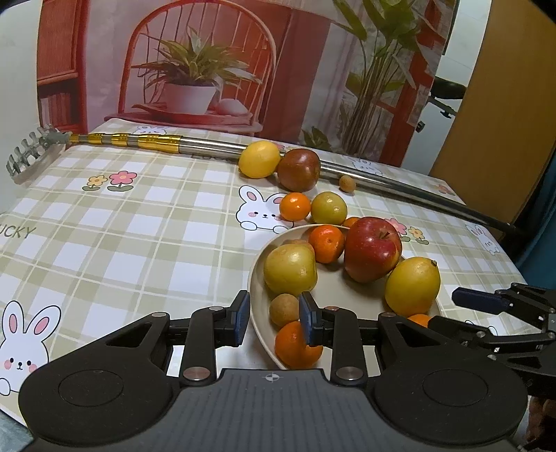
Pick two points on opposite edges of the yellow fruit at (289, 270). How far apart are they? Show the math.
Real size ≈ 4.3 cm
Endpoints: (263, 270), (316, 270)
Apparent size = 316 − 263 = 53 px
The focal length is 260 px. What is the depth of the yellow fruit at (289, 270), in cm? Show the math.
Distance from the camera = focal length × real size / apparent size = 260 × 4.3 / 53 = 21.1 cm
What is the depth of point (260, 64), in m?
0.567
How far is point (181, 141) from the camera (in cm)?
38.0
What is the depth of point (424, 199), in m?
0.436
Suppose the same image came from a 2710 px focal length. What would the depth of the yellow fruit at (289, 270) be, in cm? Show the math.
Distance from the camera = focal length × real size / apparent size = 2710 × 4.3 / 53 = 219.9 cm
